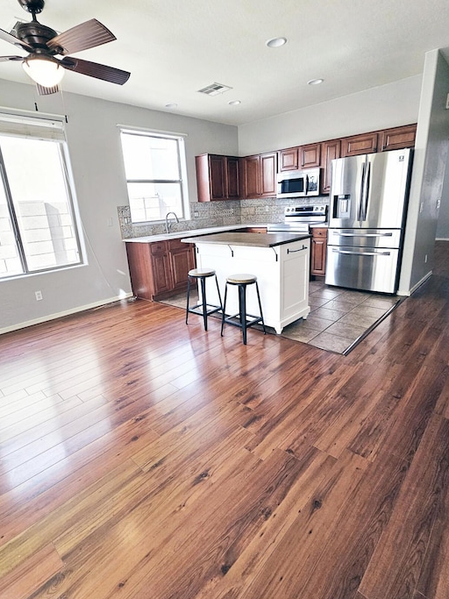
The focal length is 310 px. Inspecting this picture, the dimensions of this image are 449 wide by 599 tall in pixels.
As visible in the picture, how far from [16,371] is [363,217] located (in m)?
4.35

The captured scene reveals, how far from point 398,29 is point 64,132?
12.5ft

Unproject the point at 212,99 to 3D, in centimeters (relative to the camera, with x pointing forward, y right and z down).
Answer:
(442, -19, -296)

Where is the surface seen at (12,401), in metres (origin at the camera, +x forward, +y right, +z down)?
(2.33, -1.67, 0.79)

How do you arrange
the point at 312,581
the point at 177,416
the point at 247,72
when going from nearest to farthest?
1. the point at 312,581
2. the point at 177,416
3. the point at 247,72

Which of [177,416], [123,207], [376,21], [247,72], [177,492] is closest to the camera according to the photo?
[177,492]

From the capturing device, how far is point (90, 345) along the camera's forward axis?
3.18 meters

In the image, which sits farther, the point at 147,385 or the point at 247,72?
the point at 247,72

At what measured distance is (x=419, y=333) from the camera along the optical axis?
311 cm

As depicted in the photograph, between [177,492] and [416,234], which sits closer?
[177,492]

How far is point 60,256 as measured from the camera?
409 cm

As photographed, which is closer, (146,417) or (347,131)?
(146,417)

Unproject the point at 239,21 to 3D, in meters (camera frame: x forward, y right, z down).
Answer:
(2.51, 0.12, -2.35)

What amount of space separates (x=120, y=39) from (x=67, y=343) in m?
3.00

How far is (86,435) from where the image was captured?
195 centimetres

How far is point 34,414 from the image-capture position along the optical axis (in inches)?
85.5

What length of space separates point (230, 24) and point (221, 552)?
3.62 m

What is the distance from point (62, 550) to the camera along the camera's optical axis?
1.30 meters

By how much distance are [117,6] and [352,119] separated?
3.88 m

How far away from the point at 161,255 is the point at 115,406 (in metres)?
2.69

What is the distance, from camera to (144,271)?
14.9 ft

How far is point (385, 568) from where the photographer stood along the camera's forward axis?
1225 millimetres

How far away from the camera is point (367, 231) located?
4107mm
